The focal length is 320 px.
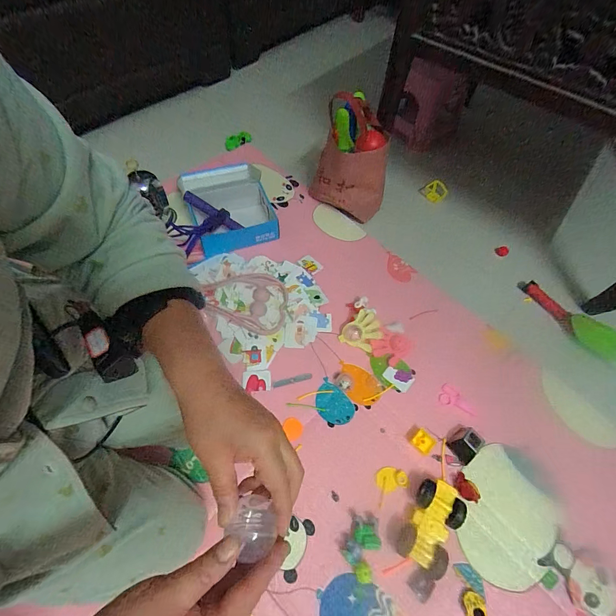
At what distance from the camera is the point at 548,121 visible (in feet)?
2.879

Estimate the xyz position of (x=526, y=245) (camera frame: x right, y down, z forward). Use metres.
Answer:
(0.704, -0.200, 1.040)

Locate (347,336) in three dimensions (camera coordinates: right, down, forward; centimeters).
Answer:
(10.3, 7.5, 83.5)

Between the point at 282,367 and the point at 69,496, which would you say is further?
the point at 282,367

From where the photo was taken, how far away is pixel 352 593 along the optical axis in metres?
0.590

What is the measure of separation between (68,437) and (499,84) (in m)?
1.188

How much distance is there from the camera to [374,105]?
0.993 m

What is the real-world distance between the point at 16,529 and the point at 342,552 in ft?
1.652

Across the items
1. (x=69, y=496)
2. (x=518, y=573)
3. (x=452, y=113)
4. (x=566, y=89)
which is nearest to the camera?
(x=69, y=496)

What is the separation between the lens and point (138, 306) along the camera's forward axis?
0.983ft

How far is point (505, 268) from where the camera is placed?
1.050 meters

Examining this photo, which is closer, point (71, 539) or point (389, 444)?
point (71, 539)

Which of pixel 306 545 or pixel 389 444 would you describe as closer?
pixel 306 545

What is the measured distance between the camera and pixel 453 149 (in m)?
1.173

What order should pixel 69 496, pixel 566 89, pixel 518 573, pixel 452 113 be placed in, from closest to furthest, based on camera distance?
pixel 69 496 < pixel 518 573 < pixel 566 89 < pixel 452 113

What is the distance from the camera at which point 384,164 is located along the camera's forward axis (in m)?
0.955

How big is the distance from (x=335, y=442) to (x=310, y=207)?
0.775 metres

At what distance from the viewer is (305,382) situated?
786 millimetres

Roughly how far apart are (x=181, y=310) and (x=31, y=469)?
8.87 inches

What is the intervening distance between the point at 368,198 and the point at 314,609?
1023 millimetres

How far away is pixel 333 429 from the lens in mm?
738

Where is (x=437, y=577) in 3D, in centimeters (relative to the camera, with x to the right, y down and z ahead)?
(23.6, 49.2, 59.1)

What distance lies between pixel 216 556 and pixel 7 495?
23.0 centimetres
